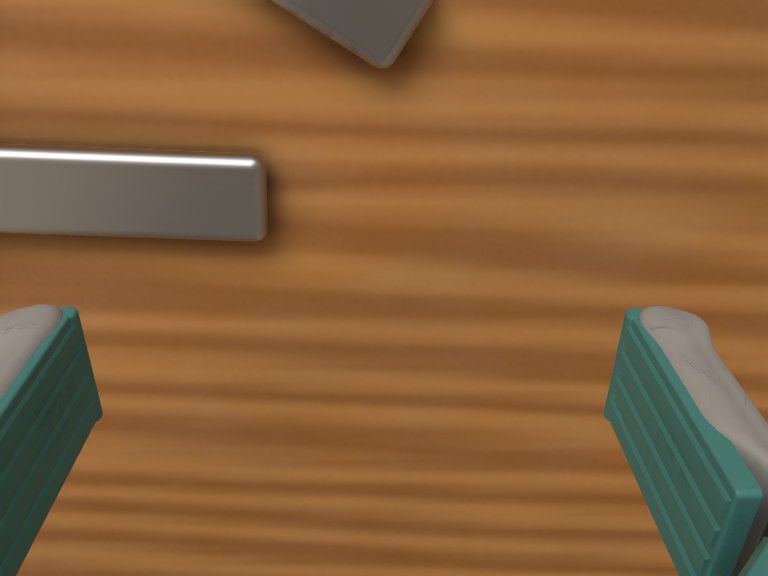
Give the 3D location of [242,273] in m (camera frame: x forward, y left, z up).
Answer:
(0.238, 0.046, 0.005)

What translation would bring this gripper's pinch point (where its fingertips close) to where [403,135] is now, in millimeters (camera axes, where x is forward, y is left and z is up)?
(79, -11, 58)

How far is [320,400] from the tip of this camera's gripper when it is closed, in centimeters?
13.4

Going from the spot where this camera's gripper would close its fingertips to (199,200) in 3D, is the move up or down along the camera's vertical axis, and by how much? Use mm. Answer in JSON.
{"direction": "up", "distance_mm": 39}

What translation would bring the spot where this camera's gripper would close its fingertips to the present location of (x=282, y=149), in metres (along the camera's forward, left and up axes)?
(0.080, 0.024, 0.054)

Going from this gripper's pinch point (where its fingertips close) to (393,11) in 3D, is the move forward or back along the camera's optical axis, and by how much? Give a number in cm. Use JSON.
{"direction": "forward", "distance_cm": 5.3}

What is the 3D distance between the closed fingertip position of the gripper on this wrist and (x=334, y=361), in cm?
12.2

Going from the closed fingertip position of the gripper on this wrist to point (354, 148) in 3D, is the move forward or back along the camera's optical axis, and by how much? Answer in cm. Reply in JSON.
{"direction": "forward", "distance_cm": 8.0}

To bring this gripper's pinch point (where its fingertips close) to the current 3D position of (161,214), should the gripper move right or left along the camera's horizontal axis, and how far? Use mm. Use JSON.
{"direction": "left", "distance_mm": 61}

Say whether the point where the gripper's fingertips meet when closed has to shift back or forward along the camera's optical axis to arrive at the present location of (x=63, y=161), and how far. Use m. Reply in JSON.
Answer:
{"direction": "forward", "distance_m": 0.073}

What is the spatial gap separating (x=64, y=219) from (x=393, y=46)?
4.32 inches

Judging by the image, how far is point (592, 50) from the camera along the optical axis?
202mm

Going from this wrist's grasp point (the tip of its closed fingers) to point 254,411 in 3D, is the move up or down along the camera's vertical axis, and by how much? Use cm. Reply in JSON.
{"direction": "down", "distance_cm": 3.2}

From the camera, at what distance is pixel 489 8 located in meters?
0.196

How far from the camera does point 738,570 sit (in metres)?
0.106

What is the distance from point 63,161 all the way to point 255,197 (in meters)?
0.055

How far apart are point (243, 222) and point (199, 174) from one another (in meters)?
0.019

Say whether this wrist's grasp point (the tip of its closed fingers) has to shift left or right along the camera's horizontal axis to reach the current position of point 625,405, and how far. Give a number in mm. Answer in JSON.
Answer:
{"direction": "right", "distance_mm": 48}

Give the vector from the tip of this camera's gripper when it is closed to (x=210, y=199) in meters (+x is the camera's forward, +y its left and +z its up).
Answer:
(0.080, 0.046, 0.039)

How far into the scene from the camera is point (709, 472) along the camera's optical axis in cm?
9.8
